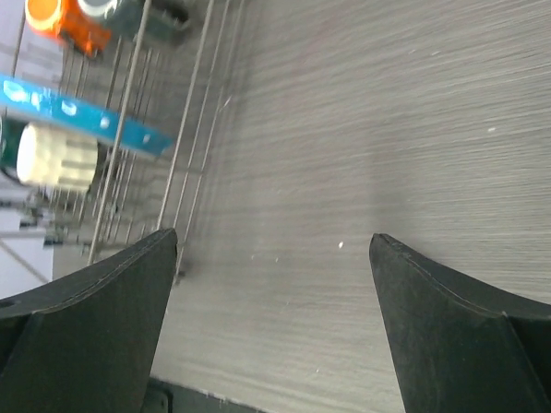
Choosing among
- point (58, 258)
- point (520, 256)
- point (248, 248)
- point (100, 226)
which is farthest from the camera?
point (58, 258)

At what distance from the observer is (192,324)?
47.7cm

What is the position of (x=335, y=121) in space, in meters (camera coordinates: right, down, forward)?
(0.064, -0.091, 0.384)

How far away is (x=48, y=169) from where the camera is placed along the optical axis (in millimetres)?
492

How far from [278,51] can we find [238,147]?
0.125 metres

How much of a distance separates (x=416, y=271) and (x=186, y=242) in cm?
42.2

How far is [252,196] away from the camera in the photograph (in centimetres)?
43.7

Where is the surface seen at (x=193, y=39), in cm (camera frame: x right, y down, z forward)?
(-11.4, -23.4, 49.8)

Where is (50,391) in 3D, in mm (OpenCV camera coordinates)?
(-45, 37, 72)

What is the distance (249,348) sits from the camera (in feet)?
1.396

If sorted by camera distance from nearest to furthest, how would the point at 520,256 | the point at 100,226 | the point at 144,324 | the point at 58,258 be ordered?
the point at 144,324
the point at 520,256
the point at 100,226
the point at 58,258

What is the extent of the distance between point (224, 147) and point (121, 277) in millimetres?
379

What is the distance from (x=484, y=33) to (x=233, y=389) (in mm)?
457

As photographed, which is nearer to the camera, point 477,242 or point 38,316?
point 38,316

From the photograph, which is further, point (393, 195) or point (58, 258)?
point (58, 258)

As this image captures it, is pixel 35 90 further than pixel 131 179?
No

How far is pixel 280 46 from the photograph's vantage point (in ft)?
1.406

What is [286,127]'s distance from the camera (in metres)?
0.417

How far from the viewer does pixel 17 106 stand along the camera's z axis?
0.316 metres

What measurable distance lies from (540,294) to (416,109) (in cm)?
18.7

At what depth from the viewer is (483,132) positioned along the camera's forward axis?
1.010ft

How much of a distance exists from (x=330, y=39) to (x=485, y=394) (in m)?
0.391

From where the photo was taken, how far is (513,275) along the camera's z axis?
0.290m
